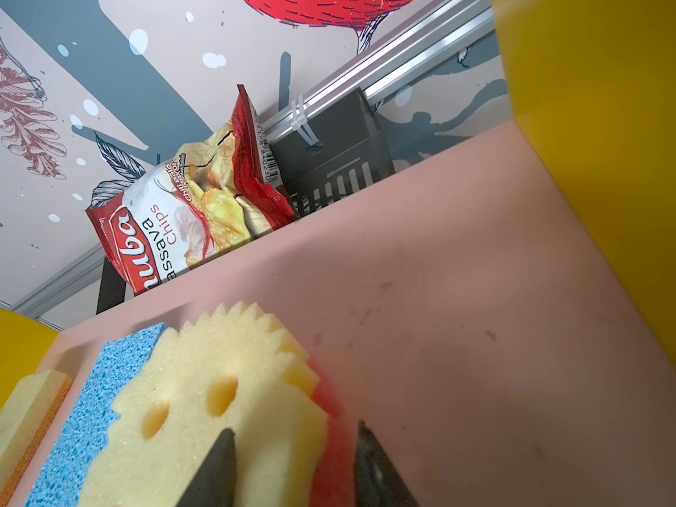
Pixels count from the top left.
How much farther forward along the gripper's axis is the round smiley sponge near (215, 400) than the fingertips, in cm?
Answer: about 1.9 centimeters
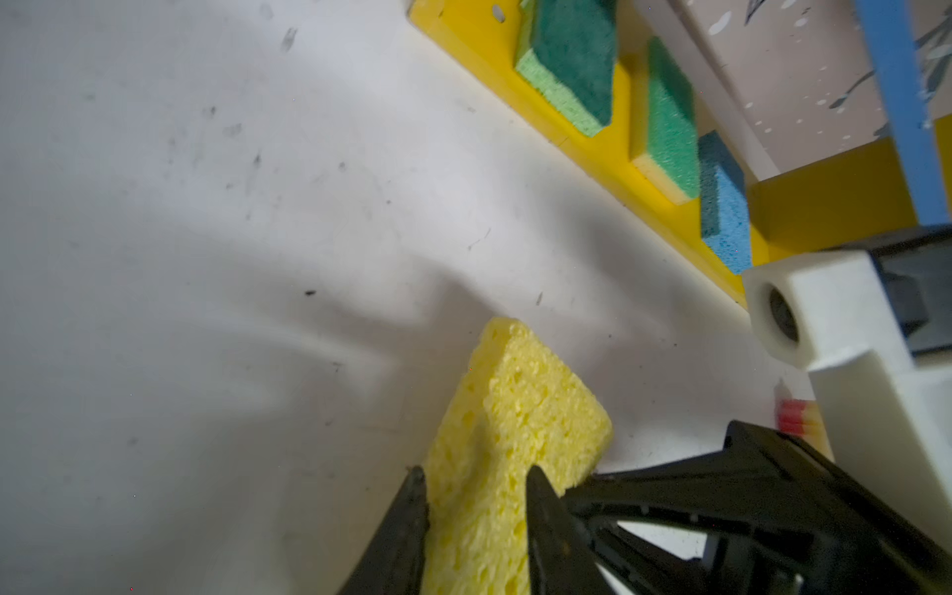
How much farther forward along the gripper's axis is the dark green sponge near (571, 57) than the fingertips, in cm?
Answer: about 16.7 centimeters
